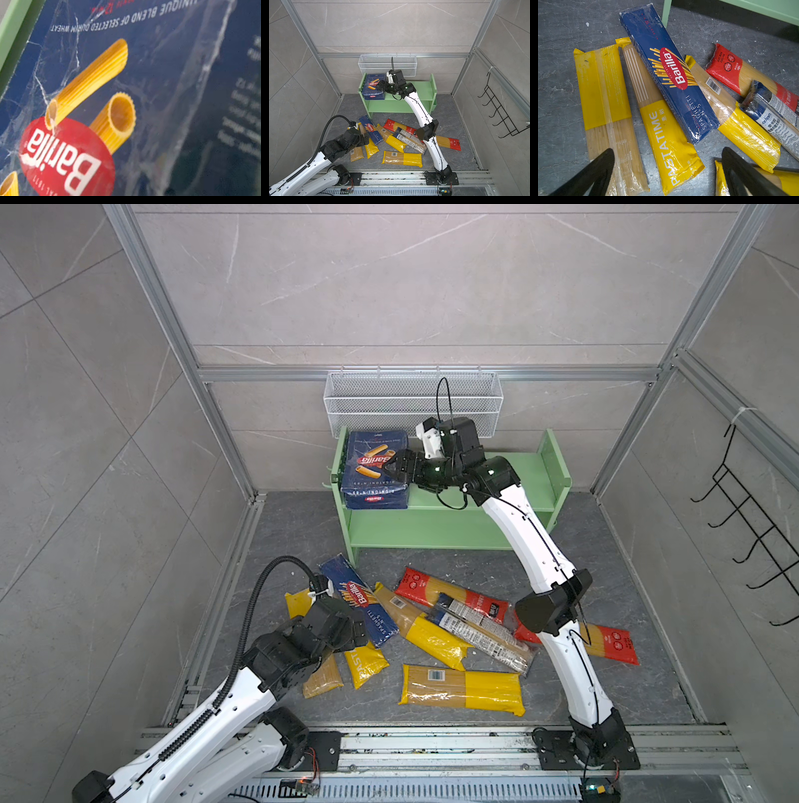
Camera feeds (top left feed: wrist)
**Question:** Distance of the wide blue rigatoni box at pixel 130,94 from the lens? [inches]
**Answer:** About 3.7 in from the camera.

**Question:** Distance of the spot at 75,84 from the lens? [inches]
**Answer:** About 4.9 in from the camera.

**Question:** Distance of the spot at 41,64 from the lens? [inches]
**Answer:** About 6.3 in from the camera.

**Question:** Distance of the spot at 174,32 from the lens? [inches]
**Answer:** About 3.5 in from the camera.

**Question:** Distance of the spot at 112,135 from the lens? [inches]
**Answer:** About 3.6 in from the camera.

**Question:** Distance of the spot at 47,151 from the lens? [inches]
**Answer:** About 4.7 in from the camera.

